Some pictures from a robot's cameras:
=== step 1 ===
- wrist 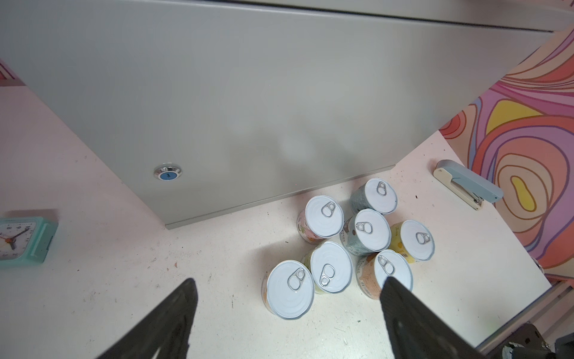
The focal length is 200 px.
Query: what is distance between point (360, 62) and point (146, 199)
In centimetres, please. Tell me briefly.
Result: About 28.1 centimeters.
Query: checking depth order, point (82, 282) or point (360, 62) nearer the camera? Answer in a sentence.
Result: It's point (360, 62).
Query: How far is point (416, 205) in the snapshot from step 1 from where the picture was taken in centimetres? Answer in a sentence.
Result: It's about 50.3 centimeters away.
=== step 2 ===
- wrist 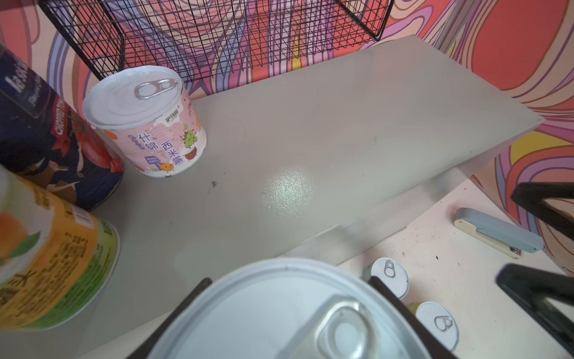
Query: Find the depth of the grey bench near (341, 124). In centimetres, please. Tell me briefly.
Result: Somewhere near 23.0 centimeters.
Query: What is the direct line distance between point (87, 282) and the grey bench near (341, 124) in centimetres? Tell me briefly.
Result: Roughly 25.0 centimeters.
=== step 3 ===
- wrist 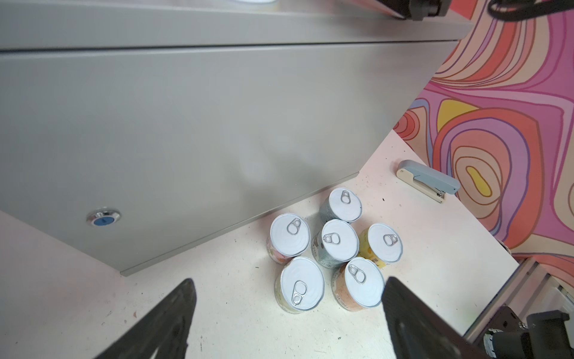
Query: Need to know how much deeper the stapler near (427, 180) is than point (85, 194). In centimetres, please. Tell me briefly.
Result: Roughly 37.4 centimeters farther from the camera.
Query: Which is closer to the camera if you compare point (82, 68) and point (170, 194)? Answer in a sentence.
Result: Point (82, 68) sits closer.
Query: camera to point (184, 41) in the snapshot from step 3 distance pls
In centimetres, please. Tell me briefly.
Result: Maybe 12.8 centimeters.
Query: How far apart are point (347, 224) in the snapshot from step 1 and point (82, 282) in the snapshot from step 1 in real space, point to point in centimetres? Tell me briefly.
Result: Around 43.5 centimeters.
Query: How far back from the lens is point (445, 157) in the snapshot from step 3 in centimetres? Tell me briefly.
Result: Depth: 65.5 centimeters.
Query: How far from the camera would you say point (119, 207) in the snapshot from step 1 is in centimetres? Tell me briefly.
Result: About 34.9 centimeters.
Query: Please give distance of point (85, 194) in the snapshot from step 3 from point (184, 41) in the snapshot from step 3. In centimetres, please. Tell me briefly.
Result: Straight line: 15.8 centimeters.
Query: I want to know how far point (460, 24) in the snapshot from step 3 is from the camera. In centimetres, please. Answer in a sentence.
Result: It's about 26.2 centimeters away.
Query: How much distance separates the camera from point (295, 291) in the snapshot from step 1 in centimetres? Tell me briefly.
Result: 30.0 centimeters.
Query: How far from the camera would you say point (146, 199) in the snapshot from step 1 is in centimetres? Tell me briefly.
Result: 25.1 centimeters.
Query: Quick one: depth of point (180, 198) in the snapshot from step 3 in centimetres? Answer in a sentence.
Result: Point (180, 198) in the snapshot from step 3 sits about 24.9 centimeters away.
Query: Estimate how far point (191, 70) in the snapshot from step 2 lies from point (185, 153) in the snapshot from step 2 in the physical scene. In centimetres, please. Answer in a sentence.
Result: That's roughly 30.4 centimeters.
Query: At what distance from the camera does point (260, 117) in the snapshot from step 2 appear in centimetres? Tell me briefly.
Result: Somewhere near 23.7 centimeters.
